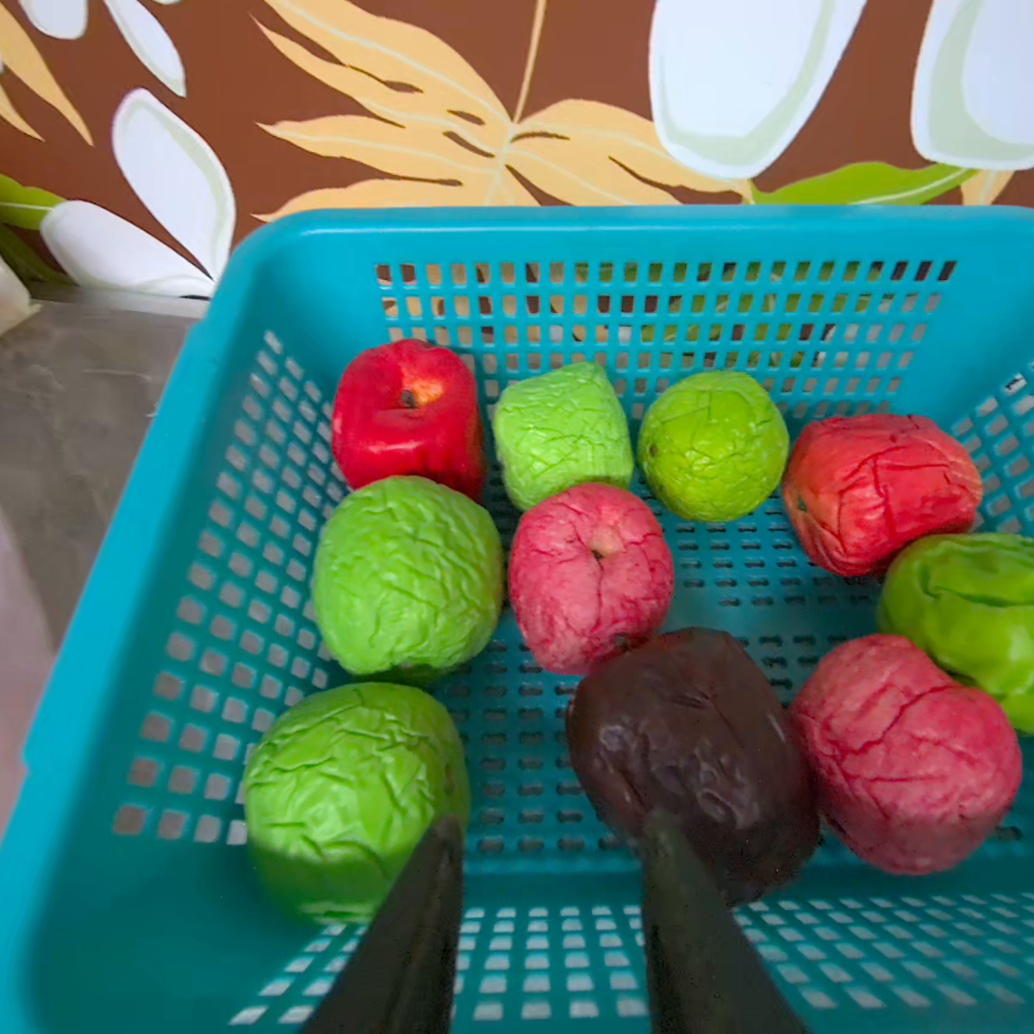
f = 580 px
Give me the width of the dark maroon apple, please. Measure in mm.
67 mm.
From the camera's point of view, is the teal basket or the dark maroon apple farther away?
The teal basket.
